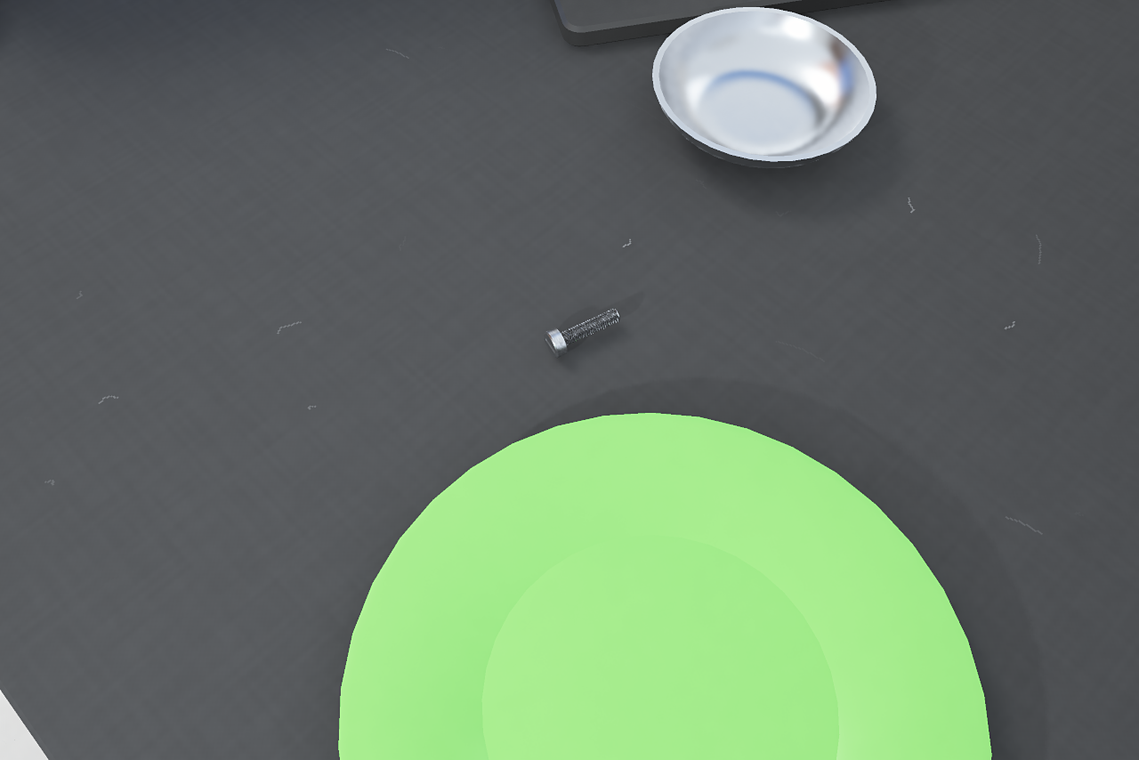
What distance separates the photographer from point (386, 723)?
0.303 meters

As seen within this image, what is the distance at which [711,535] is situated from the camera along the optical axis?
34.6cm

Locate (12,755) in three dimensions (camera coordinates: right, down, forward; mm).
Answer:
(-646, 435, 1141)

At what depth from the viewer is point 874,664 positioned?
12.56 inches

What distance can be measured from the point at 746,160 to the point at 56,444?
0.297m

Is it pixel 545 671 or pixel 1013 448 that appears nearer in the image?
pixel 545 671

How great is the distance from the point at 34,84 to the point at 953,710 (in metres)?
0.475

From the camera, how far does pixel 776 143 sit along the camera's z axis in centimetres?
44.9

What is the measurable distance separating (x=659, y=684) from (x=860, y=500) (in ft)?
0.311

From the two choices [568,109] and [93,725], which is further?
[568,109]

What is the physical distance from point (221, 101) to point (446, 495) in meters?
0.244

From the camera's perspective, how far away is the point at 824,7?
50.1 centimetres

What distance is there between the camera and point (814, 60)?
468mm

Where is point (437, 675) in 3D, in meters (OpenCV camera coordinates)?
(-0.042, 0.095, 0.314)

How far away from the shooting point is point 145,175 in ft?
1.439

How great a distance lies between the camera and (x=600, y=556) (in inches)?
13.49
